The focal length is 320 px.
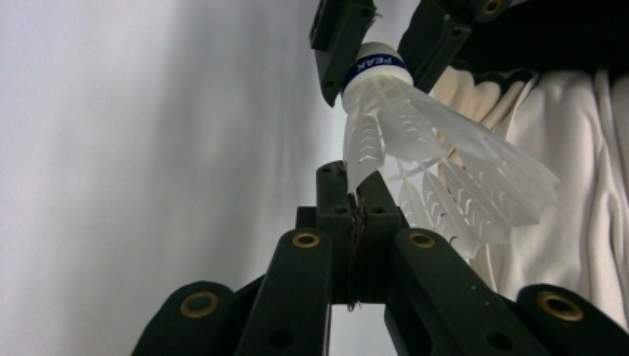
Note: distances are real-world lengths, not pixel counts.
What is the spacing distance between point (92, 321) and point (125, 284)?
0.022m

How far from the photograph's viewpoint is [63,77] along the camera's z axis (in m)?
0.185

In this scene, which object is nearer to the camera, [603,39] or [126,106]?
[126,106]

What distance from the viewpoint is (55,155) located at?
17.5 centimetres

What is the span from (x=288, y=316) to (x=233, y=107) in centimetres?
16.9

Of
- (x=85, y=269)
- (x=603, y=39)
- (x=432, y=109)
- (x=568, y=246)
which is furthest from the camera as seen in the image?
(x=603, y=39)

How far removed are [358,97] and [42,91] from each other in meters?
0.186

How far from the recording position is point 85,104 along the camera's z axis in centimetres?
18.4

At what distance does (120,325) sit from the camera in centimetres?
16.4

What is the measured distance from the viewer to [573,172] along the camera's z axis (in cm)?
23.7

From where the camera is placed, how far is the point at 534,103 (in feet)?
0.947

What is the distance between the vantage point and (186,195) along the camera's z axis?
18.4cm

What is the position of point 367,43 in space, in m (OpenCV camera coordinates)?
(0.019, -0.048, 0.114)

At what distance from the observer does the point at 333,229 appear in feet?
0.269

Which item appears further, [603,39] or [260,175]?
[603,39]

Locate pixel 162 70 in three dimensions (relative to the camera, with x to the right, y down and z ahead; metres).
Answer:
(-0.094, -0.066, 0.197)

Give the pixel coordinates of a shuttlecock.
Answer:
(414,149)

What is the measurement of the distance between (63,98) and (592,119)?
0.369 meters
